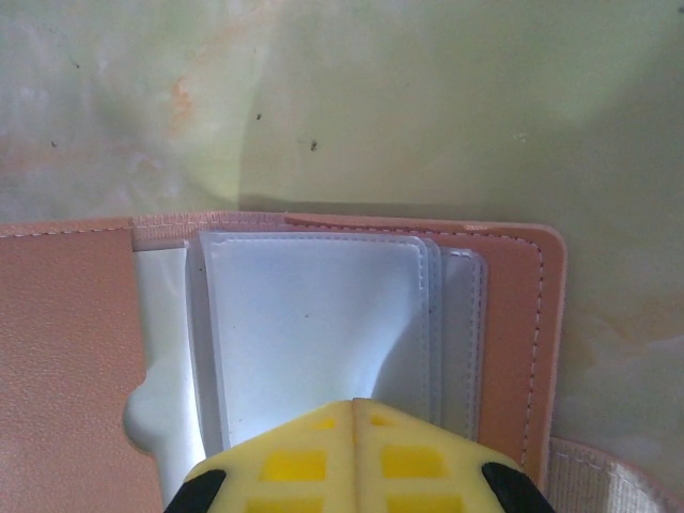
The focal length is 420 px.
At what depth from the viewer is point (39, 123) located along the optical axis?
0.145 meters

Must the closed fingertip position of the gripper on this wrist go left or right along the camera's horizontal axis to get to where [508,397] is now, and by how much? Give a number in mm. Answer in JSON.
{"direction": "right", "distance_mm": 29}

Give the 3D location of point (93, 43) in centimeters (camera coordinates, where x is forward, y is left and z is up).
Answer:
(12.3, 7.5, 6.4)

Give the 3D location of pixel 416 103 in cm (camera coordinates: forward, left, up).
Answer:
(8.0, -1.4, 3.0)

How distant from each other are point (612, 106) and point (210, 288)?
0.294ft

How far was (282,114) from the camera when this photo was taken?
0.096 m

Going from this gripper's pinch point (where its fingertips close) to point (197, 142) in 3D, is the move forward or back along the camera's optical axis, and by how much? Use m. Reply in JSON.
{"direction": "forward", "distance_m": 0.017}

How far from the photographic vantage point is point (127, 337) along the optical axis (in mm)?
99

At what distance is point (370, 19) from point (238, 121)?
4.0cm

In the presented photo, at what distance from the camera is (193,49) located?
10.5cm

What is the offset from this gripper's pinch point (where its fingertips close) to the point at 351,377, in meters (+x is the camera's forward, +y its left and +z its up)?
(-0.002, 0.000, 0.010)

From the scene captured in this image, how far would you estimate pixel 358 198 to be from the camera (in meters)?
0.090

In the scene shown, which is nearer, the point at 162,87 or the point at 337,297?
the point at 337,297

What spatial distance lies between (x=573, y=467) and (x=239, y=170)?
0.319 feet

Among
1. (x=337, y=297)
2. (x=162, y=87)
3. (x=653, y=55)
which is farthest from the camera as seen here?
(x=162, y=87)

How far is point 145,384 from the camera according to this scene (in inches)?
4.06

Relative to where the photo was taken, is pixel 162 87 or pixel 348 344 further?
pixel 162 87

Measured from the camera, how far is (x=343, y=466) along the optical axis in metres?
0.064

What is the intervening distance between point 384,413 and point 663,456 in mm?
49

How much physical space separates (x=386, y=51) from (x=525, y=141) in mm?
32

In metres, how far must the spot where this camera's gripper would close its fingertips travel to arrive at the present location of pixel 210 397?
0.041

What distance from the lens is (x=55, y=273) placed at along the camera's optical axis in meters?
0.086

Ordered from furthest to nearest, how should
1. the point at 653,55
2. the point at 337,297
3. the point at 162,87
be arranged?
the point at 162,87 > the point at 337,297 > the point at 653,55

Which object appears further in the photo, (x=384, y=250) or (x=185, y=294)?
(x=185, y=294)

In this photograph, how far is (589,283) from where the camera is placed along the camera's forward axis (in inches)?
2.83

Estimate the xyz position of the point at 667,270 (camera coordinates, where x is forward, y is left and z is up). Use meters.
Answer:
(0.066, -0.052, -0.002)

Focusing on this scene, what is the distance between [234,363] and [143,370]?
0.022 m
